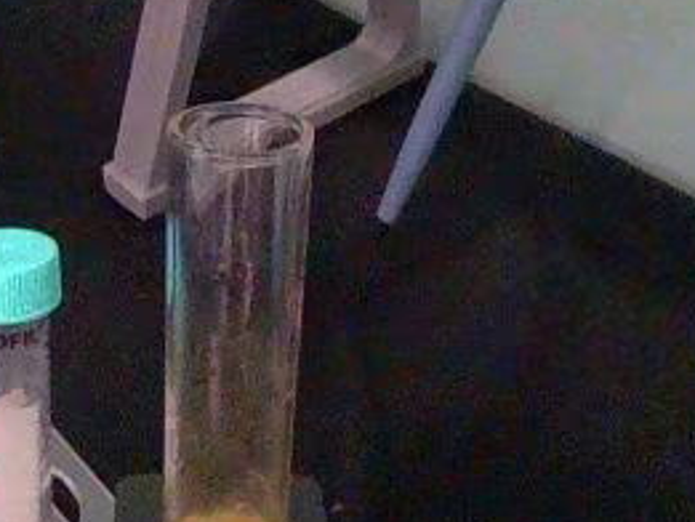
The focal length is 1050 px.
### the test tube at (235, 339) or the surface at (531, 17) nearer to camera
The test tube at (235, 339).

### I need the depth offset of the surface at (541, 488) relative to the surface at (195, 454), please. Report lengths in millimetres.
195 mm.

### From the camera, how far is the surface at (541, 424), in millimetres?
341 mm.

### Which has more distance from the camera: the surface at (67, 400) or the surface at (608, 315)?
The surface at (608, 315).

### How far do you reckon the test tube at (235, 339) is from the surface at (67, 400), in millimetres?
213 mm.

